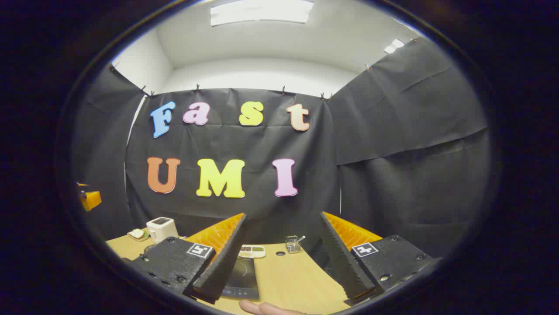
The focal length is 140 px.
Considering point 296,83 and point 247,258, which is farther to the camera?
point 296,83

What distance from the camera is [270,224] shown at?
0.940 meters

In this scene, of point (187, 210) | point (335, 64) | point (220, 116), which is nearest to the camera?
point (187, 210)

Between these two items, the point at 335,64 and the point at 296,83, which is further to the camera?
the point at 335,64

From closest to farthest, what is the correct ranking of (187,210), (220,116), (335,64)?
(187,210)
(220,116)
(335,64)

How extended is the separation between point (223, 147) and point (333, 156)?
0.875 metres

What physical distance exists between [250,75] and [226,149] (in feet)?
5.211

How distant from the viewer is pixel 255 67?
185.1 centimetres

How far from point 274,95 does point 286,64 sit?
1428 millimetres

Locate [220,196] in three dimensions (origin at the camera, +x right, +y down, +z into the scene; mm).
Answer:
(-442, 296, 933)

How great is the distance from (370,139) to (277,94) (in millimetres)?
973

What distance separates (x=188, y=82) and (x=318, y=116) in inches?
85.57

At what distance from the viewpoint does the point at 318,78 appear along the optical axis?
197.5 centimetres

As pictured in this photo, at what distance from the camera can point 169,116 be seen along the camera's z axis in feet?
3.051

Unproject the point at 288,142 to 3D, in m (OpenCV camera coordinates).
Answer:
(0.060, -0.167, 1.122)

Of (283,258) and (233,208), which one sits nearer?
(283,258)

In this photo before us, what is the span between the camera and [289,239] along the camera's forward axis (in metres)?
0.732

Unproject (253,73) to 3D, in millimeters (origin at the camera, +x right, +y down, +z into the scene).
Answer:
(-426, -1553, 1797)

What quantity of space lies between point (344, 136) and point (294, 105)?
0.572 m

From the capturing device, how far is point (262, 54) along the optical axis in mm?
1967

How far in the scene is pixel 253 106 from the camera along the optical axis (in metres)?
1.154

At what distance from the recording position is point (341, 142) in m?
1.052

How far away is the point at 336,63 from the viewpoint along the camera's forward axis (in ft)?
6.830
